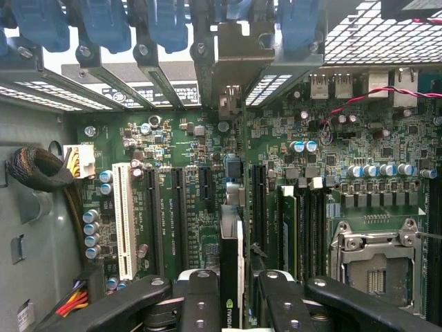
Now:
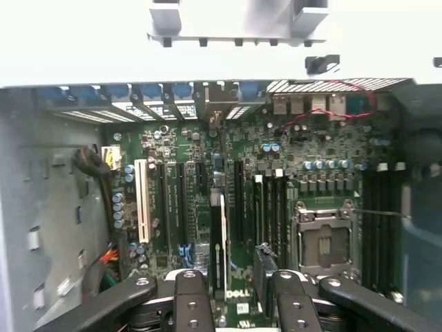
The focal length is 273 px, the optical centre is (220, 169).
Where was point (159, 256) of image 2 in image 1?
hidden
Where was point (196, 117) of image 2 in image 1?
[200, 103]
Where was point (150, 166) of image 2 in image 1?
[136, 172]
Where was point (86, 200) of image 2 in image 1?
[36, 225]
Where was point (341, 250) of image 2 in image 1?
[399, 288]
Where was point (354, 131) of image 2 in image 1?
[421, 124]
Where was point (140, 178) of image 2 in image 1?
[120, 189]
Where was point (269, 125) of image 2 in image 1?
[303, 115]
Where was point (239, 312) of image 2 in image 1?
out of view
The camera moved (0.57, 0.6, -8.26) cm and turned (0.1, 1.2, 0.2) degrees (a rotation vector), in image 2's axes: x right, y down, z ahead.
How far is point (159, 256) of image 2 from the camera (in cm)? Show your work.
In image 1: hidden, so can't triangulate
Estimated depth ≈ 29.6 cm
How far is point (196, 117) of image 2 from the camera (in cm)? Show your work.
In image 1: (200, 103)
Lens distortion: small
With the camera's turn undone = (200, 103) rotated by (-0.1, -1.2, -0.2) degrees = (194, 103)
Parallax in y = 103 - 117 = -14 px
Pixels from centre = 103 - 169 = -66 px
Depth = (focal length * move down - pixels from centre * move ahead) / parallax = (273 * 0.6 - (-66) * (-8.26)) / (-14) = (163.8 - 545.16) / (-14) = -381.36 / (-14) = 27.2 cm
